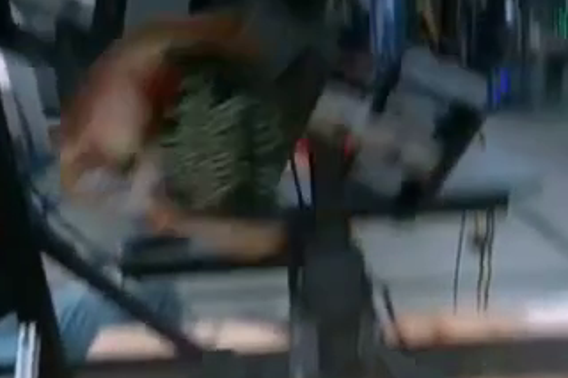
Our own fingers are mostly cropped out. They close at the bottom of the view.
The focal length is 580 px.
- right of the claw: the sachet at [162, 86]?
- No
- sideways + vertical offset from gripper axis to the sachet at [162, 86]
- 36 mm left, then 49 mm up
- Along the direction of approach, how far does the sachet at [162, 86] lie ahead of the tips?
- ~72 mm
